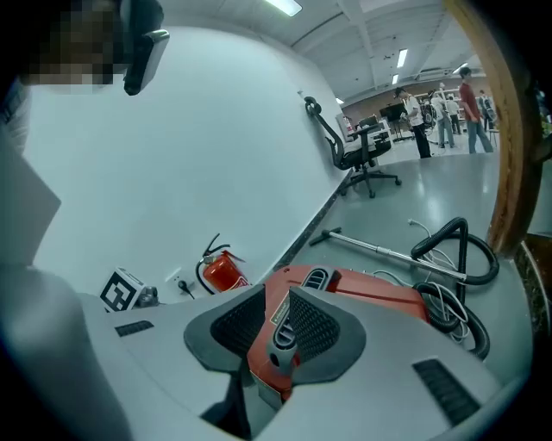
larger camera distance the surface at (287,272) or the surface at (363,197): surface at (363,197)
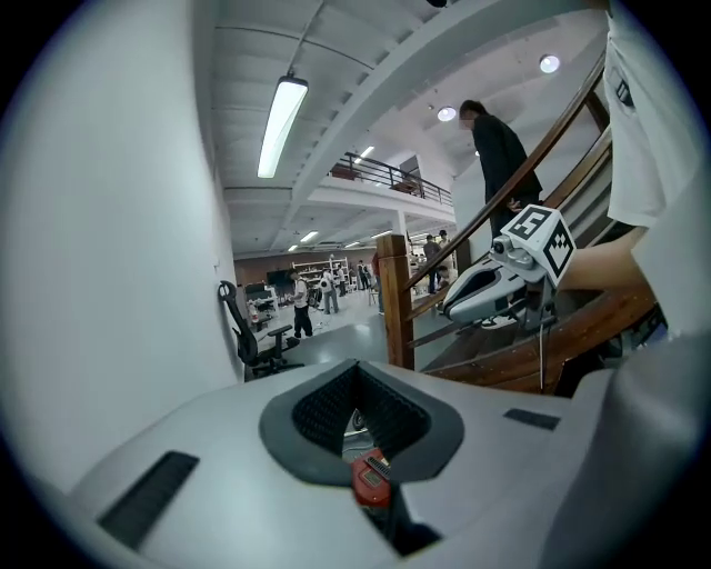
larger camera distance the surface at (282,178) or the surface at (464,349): surface at (282,178)
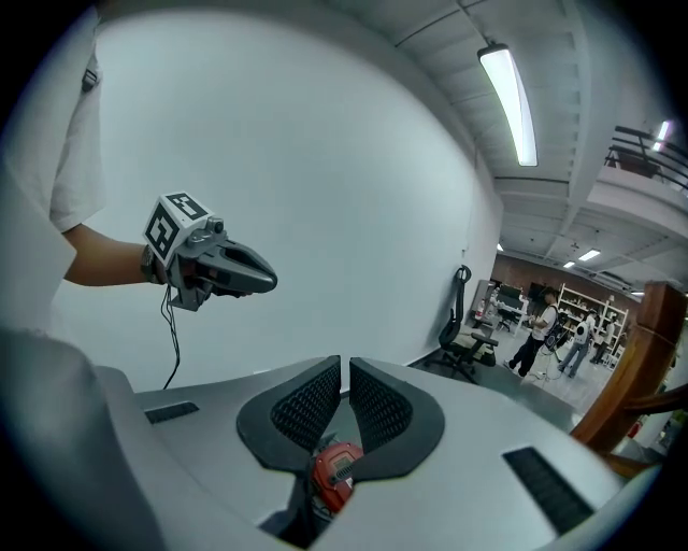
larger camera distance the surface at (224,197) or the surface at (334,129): surface at (334,129)
